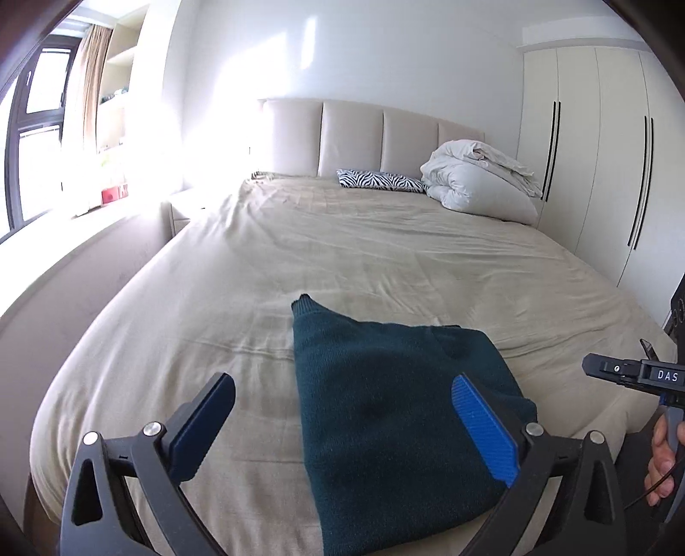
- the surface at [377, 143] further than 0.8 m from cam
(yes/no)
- Yes.
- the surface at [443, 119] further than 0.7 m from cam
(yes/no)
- Yes.
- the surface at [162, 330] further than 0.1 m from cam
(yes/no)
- Yes.
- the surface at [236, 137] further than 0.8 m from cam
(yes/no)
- Yes.
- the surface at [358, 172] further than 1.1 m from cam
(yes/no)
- Yes.
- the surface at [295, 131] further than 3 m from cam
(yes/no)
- No.
